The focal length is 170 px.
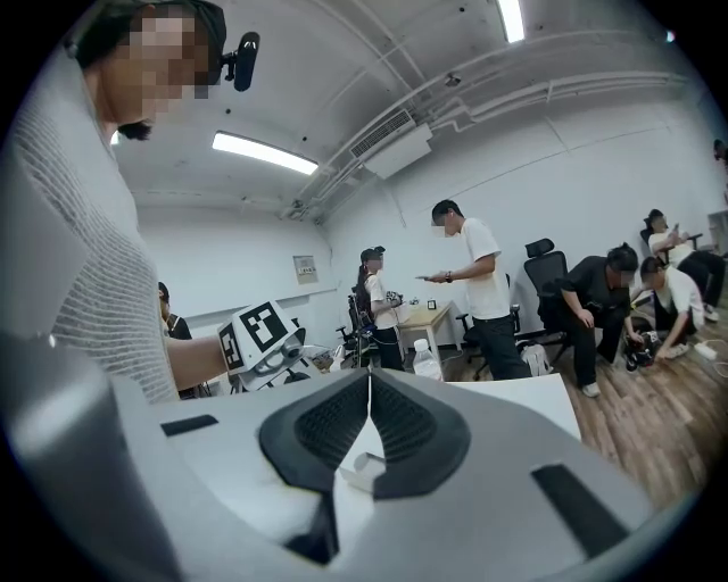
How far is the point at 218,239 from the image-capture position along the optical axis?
2.058 meters

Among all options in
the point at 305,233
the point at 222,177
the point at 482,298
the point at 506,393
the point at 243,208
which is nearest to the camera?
the point at 506,393

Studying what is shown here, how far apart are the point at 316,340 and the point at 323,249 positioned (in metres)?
1.911

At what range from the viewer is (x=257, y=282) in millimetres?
2440

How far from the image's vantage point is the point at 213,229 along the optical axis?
1997 millimetres

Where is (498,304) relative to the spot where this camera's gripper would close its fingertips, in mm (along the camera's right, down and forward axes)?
(833, 51, 818)

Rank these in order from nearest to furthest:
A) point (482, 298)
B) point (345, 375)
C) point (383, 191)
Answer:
point (345, 375) → point (482, 298) → point (383, 191)

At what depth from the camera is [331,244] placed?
3673mm

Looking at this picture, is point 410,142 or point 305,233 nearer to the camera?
point 410,142

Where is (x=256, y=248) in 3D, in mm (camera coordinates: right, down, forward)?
(-1828, -648, 2509)

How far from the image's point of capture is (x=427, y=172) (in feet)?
7.494

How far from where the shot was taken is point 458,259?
7.366ft

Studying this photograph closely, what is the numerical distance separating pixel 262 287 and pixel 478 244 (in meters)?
2.828

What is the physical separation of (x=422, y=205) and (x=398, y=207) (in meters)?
0.413

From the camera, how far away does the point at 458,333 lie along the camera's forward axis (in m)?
2.336

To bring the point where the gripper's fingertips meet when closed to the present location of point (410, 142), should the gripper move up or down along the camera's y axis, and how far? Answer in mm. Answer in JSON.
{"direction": "up", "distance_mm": 1942}

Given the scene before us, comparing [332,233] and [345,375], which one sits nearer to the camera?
[345,375]

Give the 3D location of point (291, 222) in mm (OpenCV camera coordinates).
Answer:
(-1505, -1303, 3135)

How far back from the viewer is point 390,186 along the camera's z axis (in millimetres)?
2693

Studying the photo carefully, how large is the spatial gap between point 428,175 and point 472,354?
2712mm

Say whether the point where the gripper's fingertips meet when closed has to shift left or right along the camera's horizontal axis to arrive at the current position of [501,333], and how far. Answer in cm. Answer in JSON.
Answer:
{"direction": "right", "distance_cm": 85.3}

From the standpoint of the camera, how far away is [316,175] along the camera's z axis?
2.197 m

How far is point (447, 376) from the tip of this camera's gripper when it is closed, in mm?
2251

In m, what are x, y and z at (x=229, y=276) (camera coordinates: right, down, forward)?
(-2.021, -0.158, 2.114)

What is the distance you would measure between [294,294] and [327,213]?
1916 millimetres

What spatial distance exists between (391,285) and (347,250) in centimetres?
120.6

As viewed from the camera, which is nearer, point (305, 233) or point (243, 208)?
point (243, 208)
